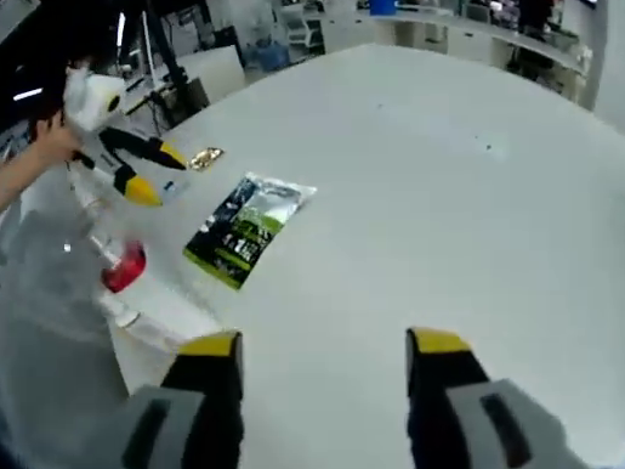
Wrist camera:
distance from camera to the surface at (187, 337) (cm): 20
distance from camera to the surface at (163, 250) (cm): 32
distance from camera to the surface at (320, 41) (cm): 258
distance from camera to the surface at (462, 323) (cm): 19
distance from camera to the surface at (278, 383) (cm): 19
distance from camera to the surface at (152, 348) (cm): 23
